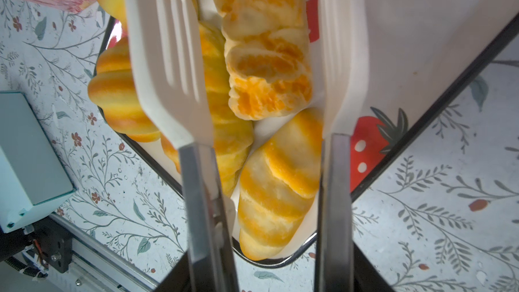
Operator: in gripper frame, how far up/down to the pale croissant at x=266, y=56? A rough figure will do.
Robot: Up: 3 in
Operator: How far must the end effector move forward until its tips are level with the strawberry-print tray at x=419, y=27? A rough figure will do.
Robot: Roughly 3 in
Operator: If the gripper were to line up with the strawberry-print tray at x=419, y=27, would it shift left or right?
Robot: Right
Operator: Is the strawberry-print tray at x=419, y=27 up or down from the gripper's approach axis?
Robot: Up
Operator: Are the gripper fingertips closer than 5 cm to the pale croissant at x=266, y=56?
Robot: No
